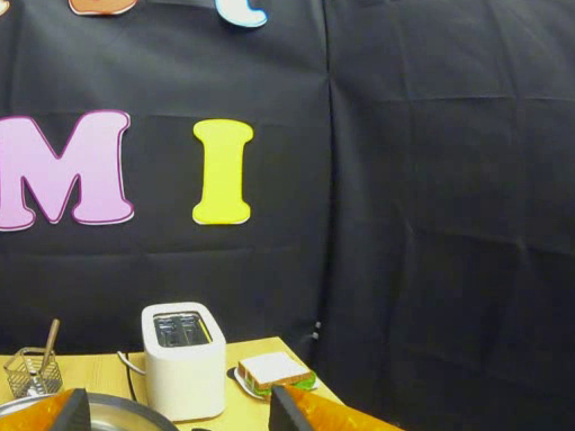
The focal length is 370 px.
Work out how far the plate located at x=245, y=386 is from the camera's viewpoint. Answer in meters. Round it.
About 0.60 meters

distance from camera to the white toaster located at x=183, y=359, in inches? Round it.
About 19 inches

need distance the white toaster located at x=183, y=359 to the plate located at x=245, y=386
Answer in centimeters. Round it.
About 19 centimeters

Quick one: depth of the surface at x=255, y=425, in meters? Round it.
About 0.50 meters

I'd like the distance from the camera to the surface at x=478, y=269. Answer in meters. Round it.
About 0.82 meters

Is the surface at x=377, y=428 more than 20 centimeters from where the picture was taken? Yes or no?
No

